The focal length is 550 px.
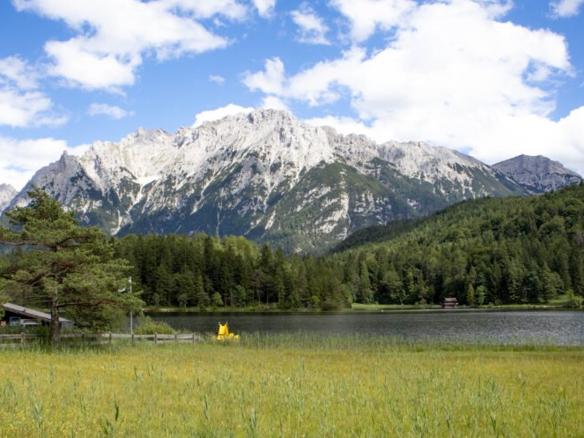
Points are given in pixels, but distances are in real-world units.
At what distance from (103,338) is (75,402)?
26348 mm

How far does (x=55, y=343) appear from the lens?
115 feet

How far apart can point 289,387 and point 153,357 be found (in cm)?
1624

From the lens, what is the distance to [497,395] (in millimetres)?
15967

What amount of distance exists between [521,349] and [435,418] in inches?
1162

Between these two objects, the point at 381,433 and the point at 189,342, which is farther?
the point at 189,342

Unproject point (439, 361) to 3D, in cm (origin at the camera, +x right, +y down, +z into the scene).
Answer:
(759, 738, 2859)

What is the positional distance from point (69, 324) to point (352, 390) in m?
49.2

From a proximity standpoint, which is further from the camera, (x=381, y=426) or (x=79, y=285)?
(x=79, y=285)

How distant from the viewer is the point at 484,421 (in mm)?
13058

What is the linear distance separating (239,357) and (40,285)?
14.1 meters

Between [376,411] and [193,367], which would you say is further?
[193,367]

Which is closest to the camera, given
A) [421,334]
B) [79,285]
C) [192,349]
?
[79,285]

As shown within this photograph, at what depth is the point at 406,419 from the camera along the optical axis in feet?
41.7

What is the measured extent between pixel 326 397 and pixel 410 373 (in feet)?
26.7

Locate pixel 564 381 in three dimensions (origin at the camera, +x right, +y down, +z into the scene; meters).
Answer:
(10.09, 6.05, 20.81)

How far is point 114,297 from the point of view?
34.1m

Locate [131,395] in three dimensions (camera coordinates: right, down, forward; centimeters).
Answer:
(-488, 537, 1640)

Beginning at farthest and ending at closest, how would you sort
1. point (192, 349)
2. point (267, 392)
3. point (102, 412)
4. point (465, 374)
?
point (192, 349), point (465, 374), point (267, 392), point (102, 412)

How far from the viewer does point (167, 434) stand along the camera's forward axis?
1064 centimetres

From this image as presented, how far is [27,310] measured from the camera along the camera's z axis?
5777 centimetres

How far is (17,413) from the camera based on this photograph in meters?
11.6

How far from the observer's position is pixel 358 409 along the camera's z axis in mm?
14282
